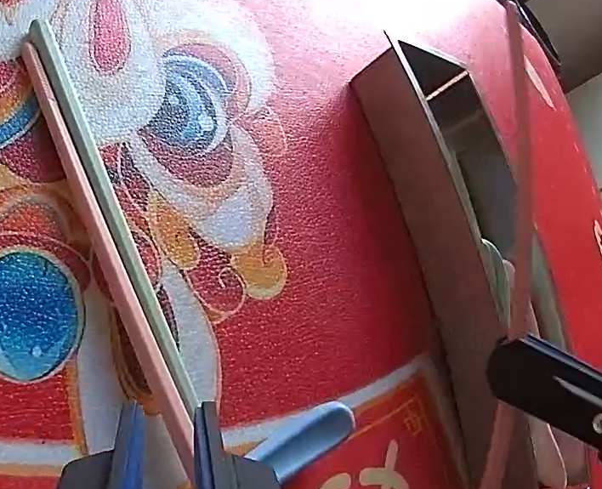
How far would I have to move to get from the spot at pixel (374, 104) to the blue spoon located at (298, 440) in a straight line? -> 18.6 cm
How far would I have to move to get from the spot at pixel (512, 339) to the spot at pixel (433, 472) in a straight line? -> 10.9 cm
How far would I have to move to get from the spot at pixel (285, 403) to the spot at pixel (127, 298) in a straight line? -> 7.1 cm
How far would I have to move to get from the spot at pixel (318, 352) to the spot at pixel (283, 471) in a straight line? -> 5.3 cm
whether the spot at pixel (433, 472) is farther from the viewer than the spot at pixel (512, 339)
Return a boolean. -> true
